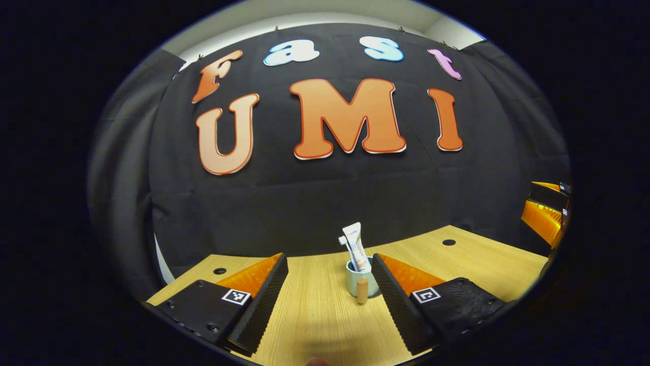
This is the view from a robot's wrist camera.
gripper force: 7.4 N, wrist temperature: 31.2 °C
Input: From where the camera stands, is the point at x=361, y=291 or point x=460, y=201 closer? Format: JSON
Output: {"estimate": "point at x=361, y=291"}
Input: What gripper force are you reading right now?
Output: 7.4 N
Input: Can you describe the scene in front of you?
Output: I'm looking through a round fisheye view at a light wooden table with a cup holding a white tube, between my two black and orange gripper fingers. Behind the table hangs a black curtain with large colourful letters on it, and there is another orange and black object at the right edge.
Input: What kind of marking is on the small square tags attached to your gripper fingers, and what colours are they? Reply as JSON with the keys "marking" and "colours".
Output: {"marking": "square fiducial-style pattern", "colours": ["black", "white"]}
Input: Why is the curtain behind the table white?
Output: The curtain behind the table is actually black, not white.
